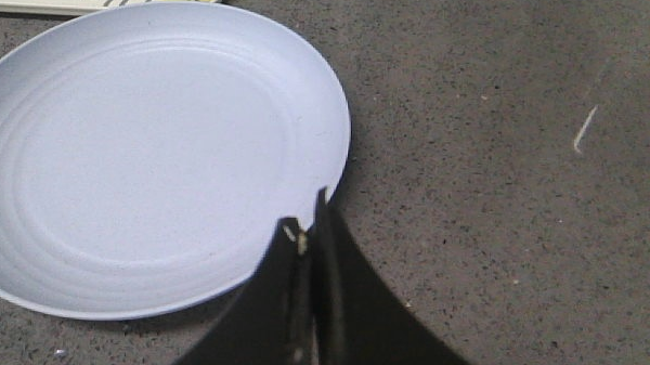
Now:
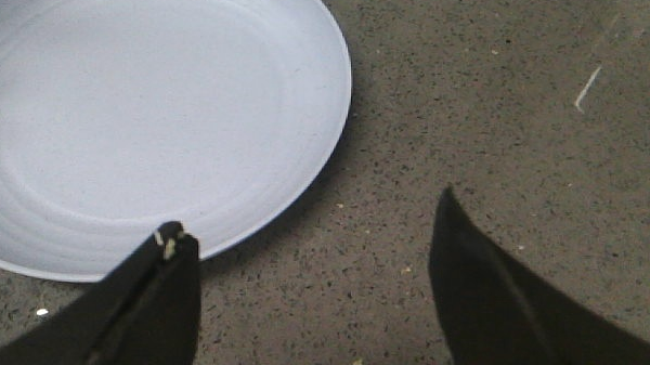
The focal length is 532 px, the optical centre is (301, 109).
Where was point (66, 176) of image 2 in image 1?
[84, 221]
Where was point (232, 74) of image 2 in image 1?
[238, 122]
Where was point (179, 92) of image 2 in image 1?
[189, 141]
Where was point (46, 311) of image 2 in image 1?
[63, 350]
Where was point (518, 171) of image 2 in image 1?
[510, 209]
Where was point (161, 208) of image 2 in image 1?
[174, 250]
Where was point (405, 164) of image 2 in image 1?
[403, 203]
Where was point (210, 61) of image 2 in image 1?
[218, 111]
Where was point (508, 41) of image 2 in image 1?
[497, 87]
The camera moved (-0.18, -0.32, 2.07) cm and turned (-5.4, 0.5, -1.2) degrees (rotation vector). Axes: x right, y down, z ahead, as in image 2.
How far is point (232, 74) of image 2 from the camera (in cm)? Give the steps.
Same point in image 1: (238, 122)
Lens distortion: small
Corrected for the turn = (238, 122) rotated by (5.4, -0.5, 1.2) degrees = (233, 70)
Disparity in y = 70 - 74 = -4 px, too small to triangulate
Estimated depth ≈ 31.8 cm
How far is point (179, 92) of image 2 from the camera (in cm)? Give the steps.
Same point in image 1: (189, 141)
Lens distortion: small
Corrected for the turn = (189, 141) rotated by (5.4, -0.5, 1.2) degrees = (184, 88)
Disparity in x = 184 - 179 = 5 px, too small to triangulate
Estimated depth ≈ 31.0 cm
